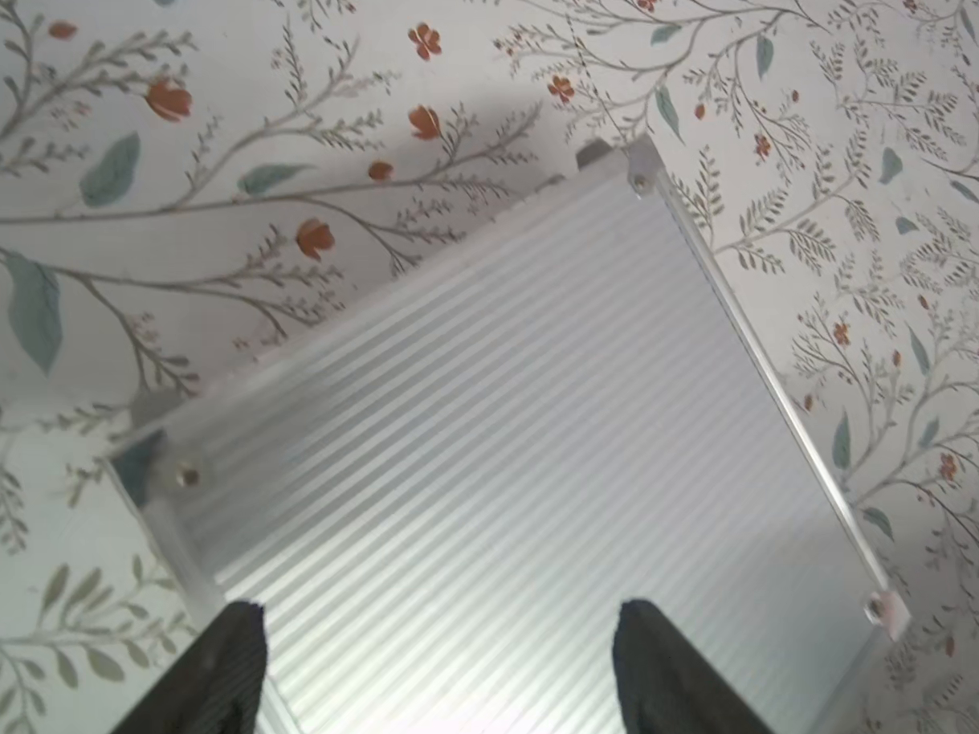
* **the lid at x=505, y=429 left/right of gripper:** right
* **fingertips to the lid at x=505, y=429 along approach axis (meters):** 0.072
